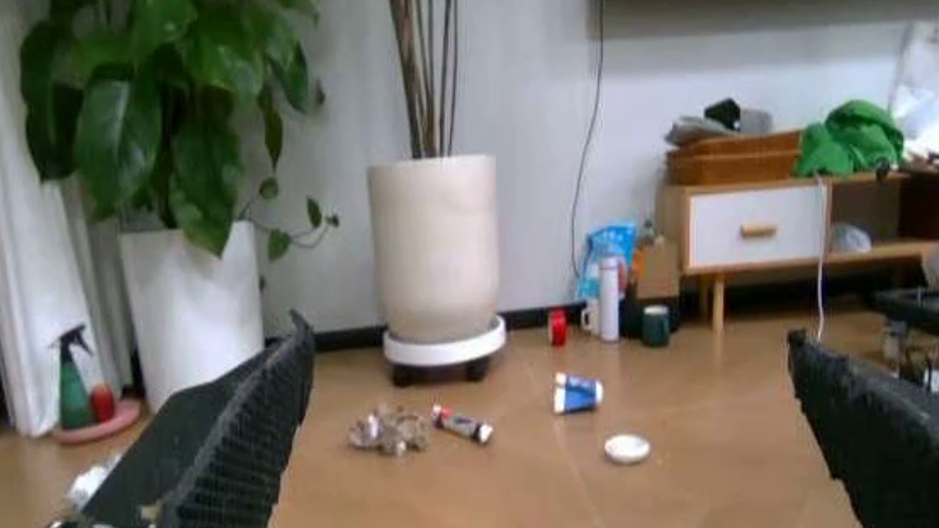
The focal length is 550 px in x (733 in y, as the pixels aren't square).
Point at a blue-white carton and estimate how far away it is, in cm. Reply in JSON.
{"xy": [576, 393], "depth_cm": 139.7}
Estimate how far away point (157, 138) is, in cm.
135.3
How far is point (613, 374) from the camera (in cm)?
161.7
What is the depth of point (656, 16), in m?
2.033
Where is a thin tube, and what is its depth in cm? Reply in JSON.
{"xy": [462, 423], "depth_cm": 133.9}
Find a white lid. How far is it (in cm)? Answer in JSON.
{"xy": [627, 447], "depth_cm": 116.8}
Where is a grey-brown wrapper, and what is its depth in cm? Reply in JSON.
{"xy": [389, 430], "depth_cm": 128.7}
